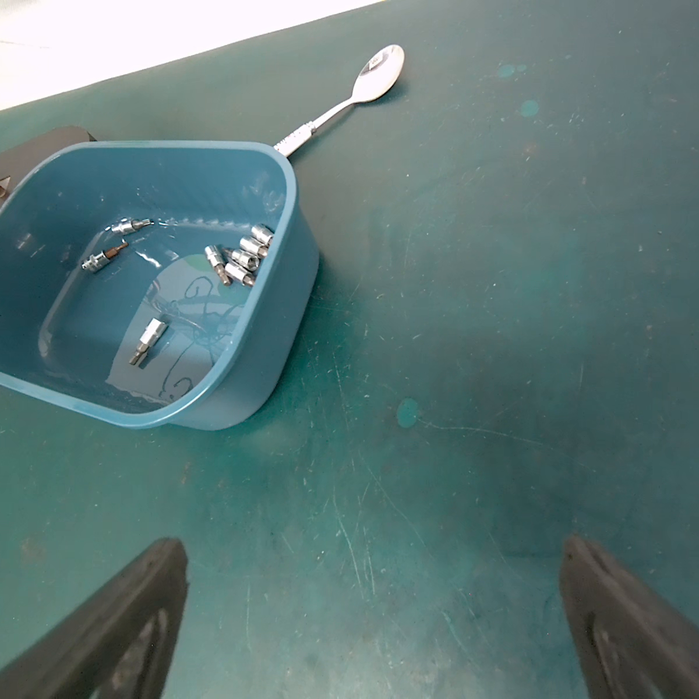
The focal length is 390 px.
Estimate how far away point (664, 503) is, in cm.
17.6
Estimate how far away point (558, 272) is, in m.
0.230
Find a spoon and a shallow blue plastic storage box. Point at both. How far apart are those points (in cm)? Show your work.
Spoon: pixel (379, 74), depth ≈ 32.6 cm
Shallow blue plastic storage box: pixel (37, 324), depth ≈ 30.4 cm
Difference across the image ≈ 33.0 cm
Depth difference = 32.6 − 30.4 = 2.2 cm
Distance = √(difference across the image² + depth difference²) = √(33.0² + 2.2²) = 33.1 cm
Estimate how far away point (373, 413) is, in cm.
22.6
